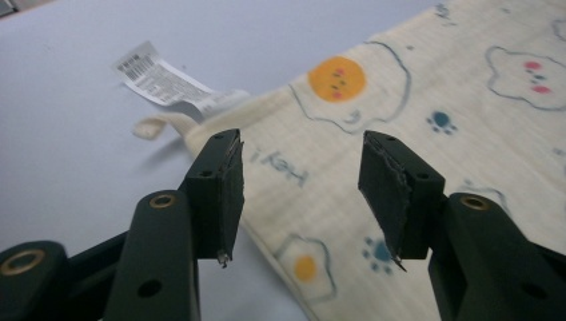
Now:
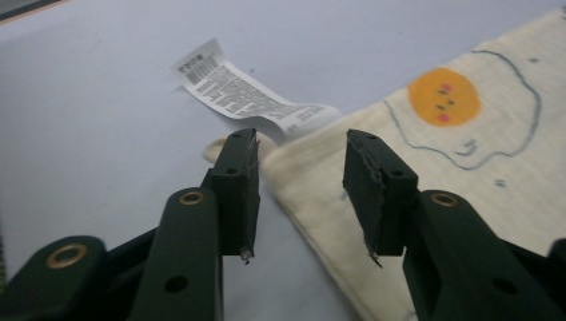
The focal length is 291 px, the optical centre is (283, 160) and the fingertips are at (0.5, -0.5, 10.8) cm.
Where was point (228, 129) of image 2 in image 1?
[159, 113]
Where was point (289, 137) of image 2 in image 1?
[205, 116]
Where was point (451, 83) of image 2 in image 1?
[344, 68]
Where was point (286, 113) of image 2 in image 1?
[205, 97]
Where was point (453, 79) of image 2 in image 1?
[346, 65]
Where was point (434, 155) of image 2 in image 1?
[326, 124]
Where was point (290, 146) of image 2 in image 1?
[207, 123]
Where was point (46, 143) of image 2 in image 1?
out of view
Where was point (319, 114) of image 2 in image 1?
[232, 96]
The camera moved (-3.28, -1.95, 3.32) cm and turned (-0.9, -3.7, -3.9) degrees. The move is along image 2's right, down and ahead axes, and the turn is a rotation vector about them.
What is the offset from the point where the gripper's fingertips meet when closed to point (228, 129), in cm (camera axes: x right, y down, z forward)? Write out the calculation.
Same point in image 1: (159, 113)
Lens distortion: small
Corrected for the turn = (159, 113) rotated by (0.9, 3.7, 3.9) degrees = (184, 102)
Shift in x = 184 − 228 = -44 px
Pixels from centre = 184 − 283 = -99 px
Depth = (focal length × move right − pixels from centre × move ahead) ÷ shift = (291 × (-3.28) − (-99) × 3.32) ÷ (-44) = (-954.48 − (-328.68)) ÷ (-44) = -625.8 ÷ (-44) = 14.2 cm
Right of the camera = (x − centre x) × depth ÷ focal length = (228 − 283) × 14.2 ÷ 291 = -2.7 cm
Down from the camera = (y − centre y) × depth ÷ focal length = (129 − 160) × 14.2 ÷ 291 = -1.5 cm
Offset = (right, down, depth) − fingertips = (-2.7, -1.5, 14.2) − (0.5, -0.5, 10.8) = (-3.2, -1.0, 3.4) cm
Between the fingers? no
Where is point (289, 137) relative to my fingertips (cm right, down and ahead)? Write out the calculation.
Same point in image 1: (205, 116)
Lens distortion: small
Corrected for the turn = (205, 116) rotated by (0.9, 3.7, 3.9) degrees = (228, 107)
Shift in x = 228 − 289 = -61 px
Pixels from centre = 228 − 283 = -55 px
Depth = (focal length × move right − pixels from centre × move ahead) ÷ shift = (291 × (-3.28) − (-55) × 3.32) ÷ (-61) = (-954.48 − (-182.6)) ÷ (-61) = -771.88 ÷ (-61) = 12.7 cm
Right of the camera = (x − centre x) × depth ÷ focal length = (289 − 283) × 12.7 ÷ 291 = 0.3 cm
Down from the camera = (y − centre y) × depth ÷ focal length = (137 − 160) × 12.7 ÷ 291 = -1.0 cm
Offset = (right, down, depth) − fingertips = (0.3, -1.0, 12.7) − (0.5, -0.5, 10.8) = (-0.2, -0.5, 1.9) cm
Between the fingers? no
